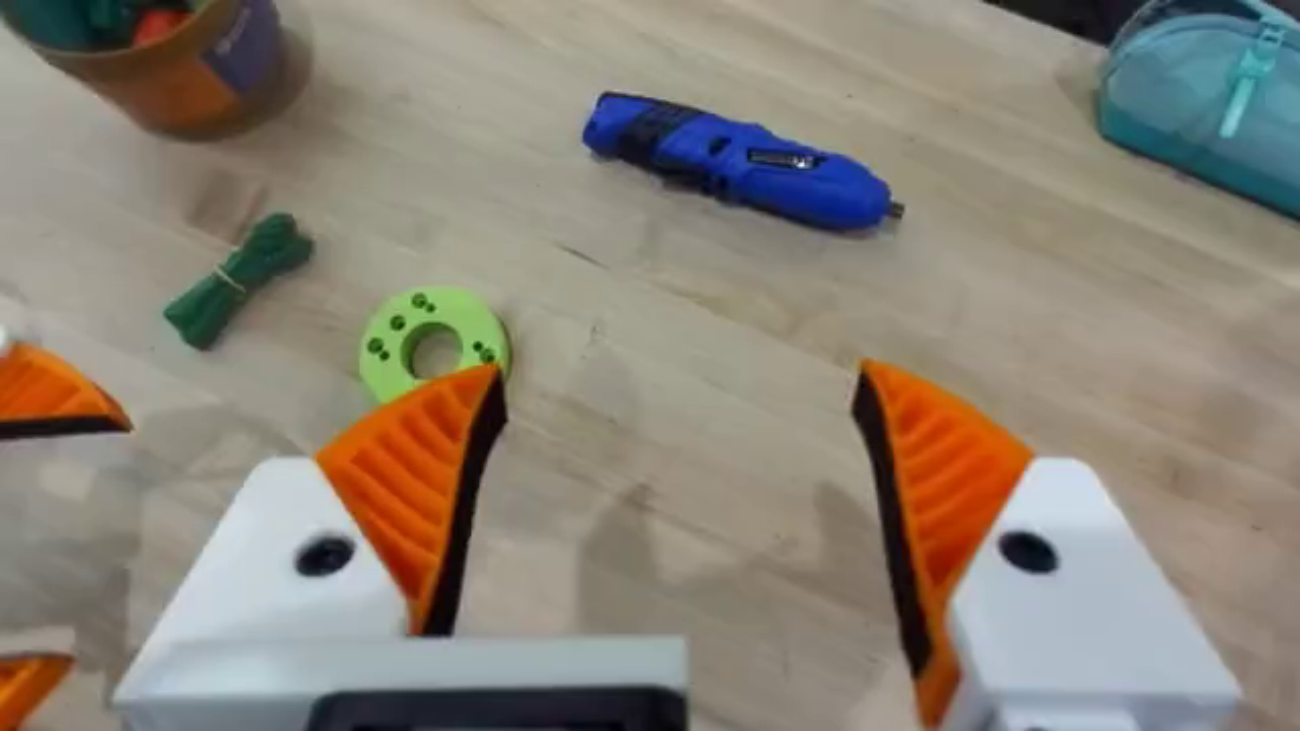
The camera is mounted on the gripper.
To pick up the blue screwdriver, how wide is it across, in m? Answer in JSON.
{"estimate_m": 0.052}
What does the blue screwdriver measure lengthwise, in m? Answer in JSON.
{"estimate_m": 0.220}
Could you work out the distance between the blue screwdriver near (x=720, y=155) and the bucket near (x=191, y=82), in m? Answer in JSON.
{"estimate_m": 0.335}
